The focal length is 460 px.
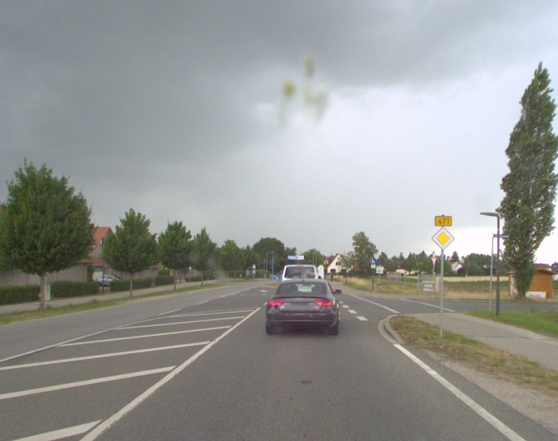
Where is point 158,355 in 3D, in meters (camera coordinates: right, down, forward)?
(-2.29, 2.55, 8.68)

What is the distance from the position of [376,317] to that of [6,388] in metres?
12.0

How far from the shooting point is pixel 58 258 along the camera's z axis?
23241 millimetres

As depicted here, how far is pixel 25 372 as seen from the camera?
727 centimetres

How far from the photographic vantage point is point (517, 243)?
30017 mm

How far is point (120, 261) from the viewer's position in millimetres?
35138

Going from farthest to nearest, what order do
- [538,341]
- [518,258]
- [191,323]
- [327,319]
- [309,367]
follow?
1. [518,258]
2. [191,323]
3. [538,341]
4. [327,319]
5. [309,367]

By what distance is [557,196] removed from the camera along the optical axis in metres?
29.5

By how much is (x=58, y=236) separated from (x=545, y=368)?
21.8 metres

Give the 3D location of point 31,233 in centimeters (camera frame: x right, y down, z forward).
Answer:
(-1183, 73, 2270)

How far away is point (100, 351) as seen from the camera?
29.4 ft

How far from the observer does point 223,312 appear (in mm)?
18293

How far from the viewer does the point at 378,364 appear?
7378 mm

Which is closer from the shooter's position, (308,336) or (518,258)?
(308,336)

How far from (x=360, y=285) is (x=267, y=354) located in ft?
146

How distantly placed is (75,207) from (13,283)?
16851 mm

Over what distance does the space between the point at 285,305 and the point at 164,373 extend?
4055 mm

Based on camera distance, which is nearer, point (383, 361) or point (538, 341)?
point (383, 361)

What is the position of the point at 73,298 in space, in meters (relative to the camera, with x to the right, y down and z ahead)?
(-16.20, 6.21, 36.75)

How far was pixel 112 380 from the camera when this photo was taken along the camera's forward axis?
259 inches

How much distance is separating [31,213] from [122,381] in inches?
766

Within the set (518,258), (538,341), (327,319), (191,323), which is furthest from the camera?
(518,258)
